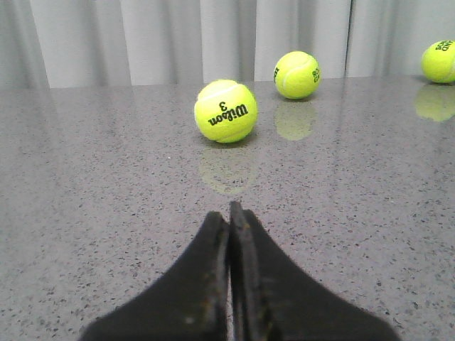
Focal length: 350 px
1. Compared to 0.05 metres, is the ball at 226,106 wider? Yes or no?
yes
